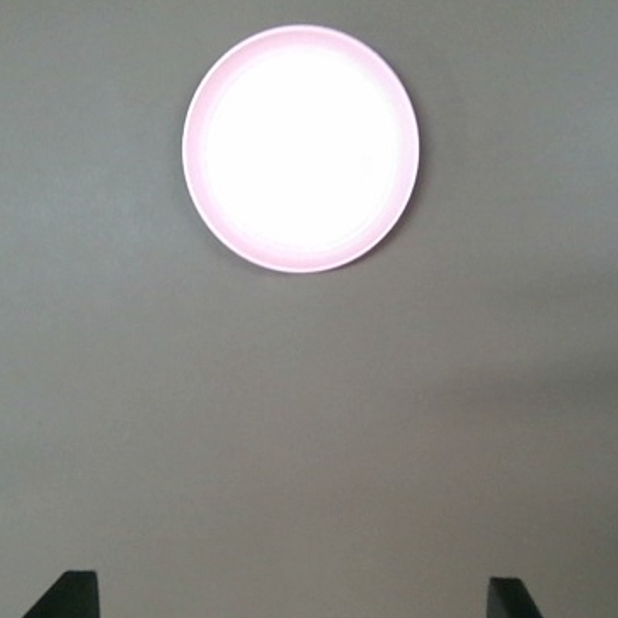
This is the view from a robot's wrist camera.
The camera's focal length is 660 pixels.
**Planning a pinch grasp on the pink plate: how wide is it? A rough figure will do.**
It's about 197 mm across.

